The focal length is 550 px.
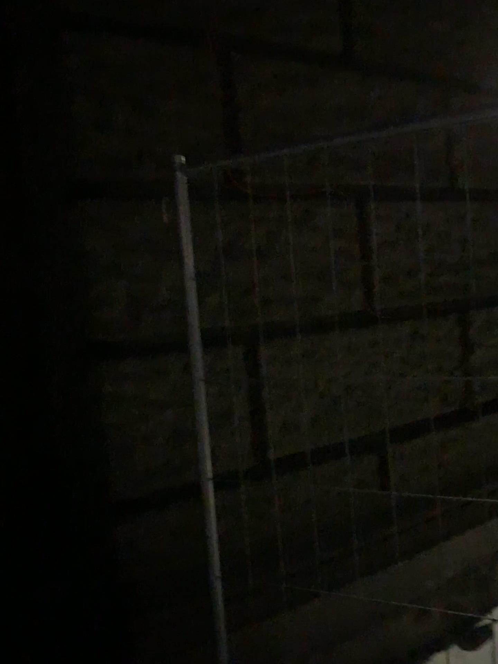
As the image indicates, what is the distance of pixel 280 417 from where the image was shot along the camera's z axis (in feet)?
6.74

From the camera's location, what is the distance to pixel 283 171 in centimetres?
207

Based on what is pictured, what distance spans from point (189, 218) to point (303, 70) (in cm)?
77

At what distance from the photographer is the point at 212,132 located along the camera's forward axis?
1913 mm

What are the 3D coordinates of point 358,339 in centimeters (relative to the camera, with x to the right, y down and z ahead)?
(45, 6, 225)

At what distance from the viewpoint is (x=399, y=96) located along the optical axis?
93.8 inches

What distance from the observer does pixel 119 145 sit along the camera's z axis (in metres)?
1.75

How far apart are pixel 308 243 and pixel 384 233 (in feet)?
1.33

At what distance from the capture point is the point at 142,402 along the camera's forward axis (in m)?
1.79

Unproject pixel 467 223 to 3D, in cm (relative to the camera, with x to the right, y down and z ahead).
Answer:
(103, -48, 261)

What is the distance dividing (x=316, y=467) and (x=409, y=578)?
0.69 meters

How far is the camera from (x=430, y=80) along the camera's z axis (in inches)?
98.3

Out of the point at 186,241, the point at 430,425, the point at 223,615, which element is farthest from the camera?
the point at 430,425

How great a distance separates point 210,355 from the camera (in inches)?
75.9

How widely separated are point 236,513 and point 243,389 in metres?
0.45

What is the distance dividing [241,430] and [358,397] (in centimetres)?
54

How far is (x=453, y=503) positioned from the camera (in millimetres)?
2561

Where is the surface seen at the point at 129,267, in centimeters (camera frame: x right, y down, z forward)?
(-38, -18, 177)

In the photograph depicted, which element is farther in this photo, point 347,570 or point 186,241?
point 347,570

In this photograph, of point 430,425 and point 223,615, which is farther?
point 430,425

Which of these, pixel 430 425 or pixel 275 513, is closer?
pixel 275 513

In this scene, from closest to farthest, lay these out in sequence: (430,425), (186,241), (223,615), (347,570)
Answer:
(186,241) < (223,615) < (347,570) < (430,425)

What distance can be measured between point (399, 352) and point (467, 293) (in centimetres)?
55
